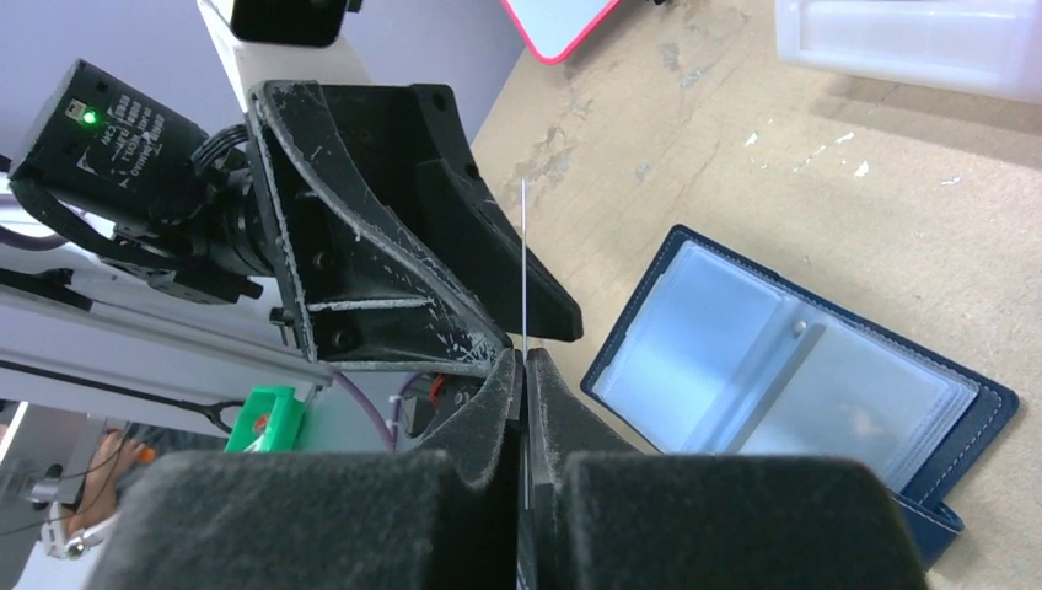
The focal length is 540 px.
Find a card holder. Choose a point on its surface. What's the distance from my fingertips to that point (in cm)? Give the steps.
Where the fingertips would meet: pixel (525, 358), depth ≈ 15.0 cm
Card holder: pixel (740, 368), depth ≈ 24.0 cm
Ahead = object depth − fingertip depth = 24.0 − 15.0 = 9.0 cm
Right of the fingertips ≈ 9.6 cm
Down from the fingertips ≈ 1.4 cm
Straight-line distance = √(ahead² + right² + down²) = √(9.0² + 9.6² + 1.4²) = 13.2 cm
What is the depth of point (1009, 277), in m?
0.183
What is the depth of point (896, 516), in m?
0.032
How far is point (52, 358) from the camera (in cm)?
73.7
